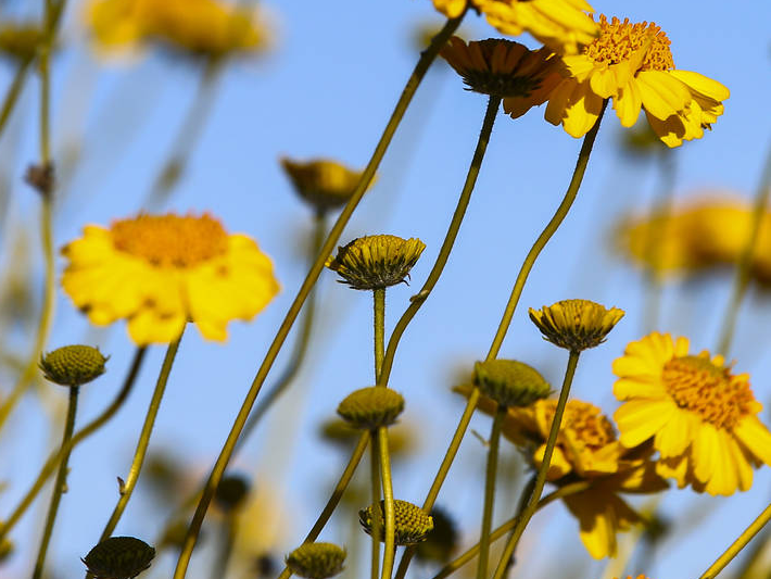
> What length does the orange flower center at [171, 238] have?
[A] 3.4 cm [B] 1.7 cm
B
